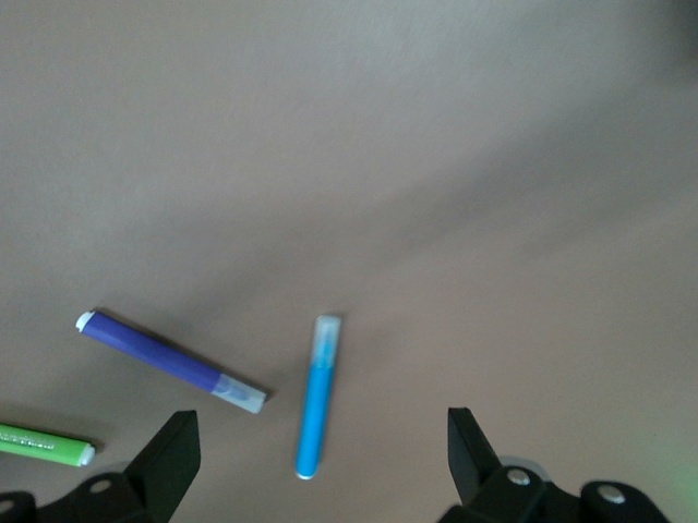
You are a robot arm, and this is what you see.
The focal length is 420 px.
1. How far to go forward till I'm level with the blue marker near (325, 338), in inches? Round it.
5 inches more.
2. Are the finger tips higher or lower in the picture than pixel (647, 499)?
In the picture, the finger tips appear higher than pixel (647, 499).
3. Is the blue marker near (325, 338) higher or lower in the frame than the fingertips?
The blue marker near (325, 338) is higher in the frame.
